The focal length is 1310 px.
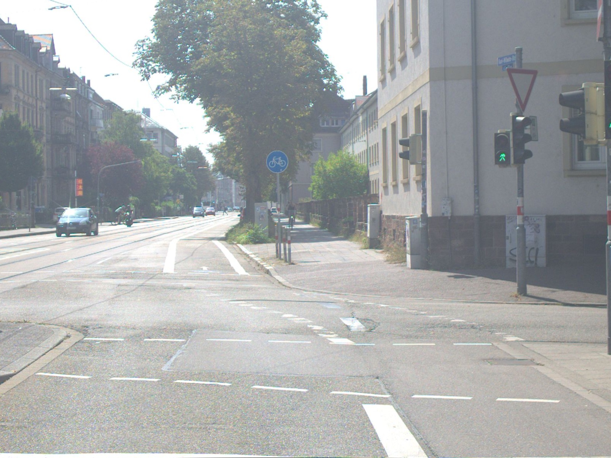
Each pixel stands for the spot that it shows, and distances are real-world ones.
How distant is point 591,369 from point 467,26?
595 inches

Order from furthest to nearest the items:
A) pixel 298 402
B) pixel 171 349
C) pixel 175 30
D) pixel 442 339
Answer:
pixel 175 30 → pixel 442 339 → pixel 171 349 → pixel 298 402

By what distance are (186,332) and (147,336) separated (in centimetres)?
58

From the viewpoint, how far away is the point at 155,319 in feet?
55.9

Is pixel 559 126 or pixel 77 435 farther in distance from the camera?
pixel 559 126

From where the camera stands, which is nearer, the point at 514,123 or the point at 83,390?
the point at 83,390

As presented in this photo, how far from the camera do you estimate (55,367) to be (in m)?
12.3

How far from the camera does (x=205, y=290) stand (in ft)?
77.6

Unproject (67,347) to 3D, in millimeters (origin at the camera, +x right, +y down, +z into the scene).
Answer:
(-2550, 1257, 13987)

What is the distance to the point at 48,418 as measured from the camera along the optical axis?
9270mm

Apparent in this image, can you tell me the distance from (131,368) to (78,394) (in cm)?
179

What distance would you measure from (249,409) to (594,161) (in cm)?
1763

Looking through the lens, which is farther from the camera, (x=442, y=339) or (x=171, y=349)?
(x=442, y=339)

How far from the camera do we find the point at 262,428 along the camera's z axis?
30.0 ft

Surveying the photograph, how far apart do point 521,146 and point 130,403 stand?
43.1 feet

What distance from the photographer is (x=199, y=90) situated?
69919 mm

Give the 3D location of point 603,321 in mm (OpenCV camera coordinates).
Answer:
(3874, 1193, 17072)

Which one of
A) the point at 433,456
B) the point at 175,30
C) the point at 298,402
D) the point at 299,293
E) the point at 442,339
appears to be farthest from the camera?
the point at 175,30

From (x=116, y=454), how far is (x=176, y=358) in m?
5.09

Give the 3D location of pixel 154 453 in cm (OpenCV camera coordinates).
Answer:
(-94, 139, 814)

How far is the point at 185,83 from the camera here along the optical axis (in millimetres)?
68031

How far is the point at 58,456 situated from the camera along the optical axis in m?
8.02

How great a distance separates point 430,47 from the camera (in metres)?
28.4
